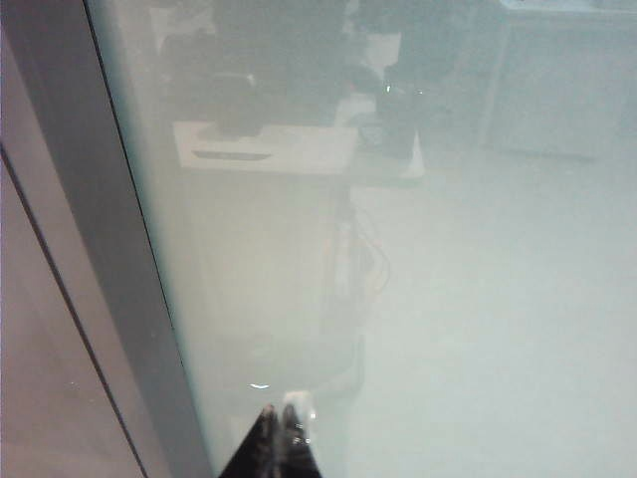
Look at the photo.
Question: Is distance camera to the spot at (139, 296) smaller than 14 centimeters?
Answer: No.

